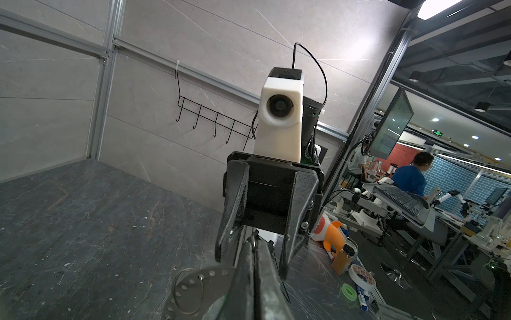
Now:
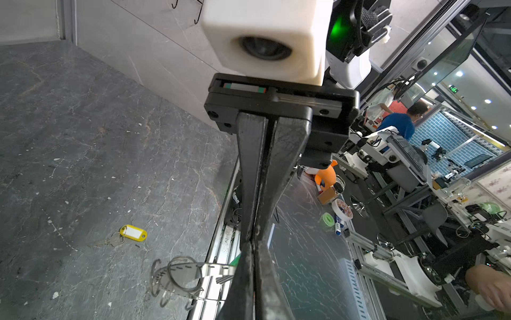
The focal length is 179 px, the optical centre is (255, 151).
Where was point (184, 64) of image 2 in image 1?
[186, 159]
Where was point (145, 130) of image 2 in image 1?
[150, 222]
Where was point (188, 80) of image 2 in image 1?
[189, 171]
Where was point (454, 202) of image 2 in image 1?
[500, 249]
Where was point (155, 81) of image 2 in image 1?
[161, 177]
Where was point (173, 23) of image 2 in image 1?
[177, 131]
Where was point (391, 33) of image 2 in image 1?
[344, 108]
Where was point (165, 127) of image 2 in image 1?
[169, 216]
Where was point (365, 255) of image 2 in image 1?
out of view
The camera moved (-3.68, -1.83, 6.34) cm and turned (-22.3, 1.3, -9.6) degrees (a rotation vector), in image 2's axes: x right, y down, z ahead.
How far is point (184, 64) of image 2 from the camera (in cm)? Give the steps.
Same point in image 1: (186, 159)
Lens distortion: small, but non-square pixels can throw off triangulation
Depth by eye ≈ 68.2 cm
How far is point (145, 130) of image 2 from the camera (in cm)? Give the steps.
Same point in image 1: (150, 222)
Lens distortion: small
Without the rotation = (150, 222) rotated by (22.3, -1.3, 9.6) degrees = (146, 132)
Parallax in y = 132 - 130 = 2 px, too small to triangulate
Depth by eye ≈ 54.3 cm
